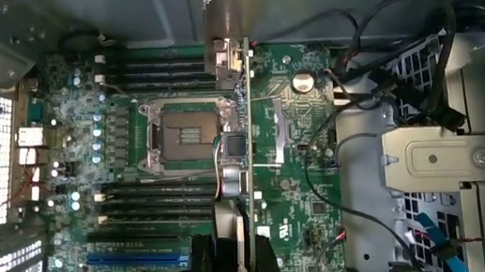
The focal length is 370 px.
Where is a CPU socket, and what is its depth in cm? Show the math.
Position in the image: (184, 125)
Endpoints: (188, 98), (188, 173)
Size in pixels = 173 − 98 = 75 px
Physical size ≈ 7.5 cm
Distance = focal length × physical size / size in pixels = 370 × 7.5 / 75 = 37.0 cm
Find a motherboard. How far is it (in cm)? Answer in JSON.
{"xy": [136, 120], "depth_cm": 37.3}
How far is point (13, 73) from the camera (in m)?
0.315
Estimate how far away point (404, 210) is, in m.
0.352
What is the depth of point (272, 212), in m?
0.352
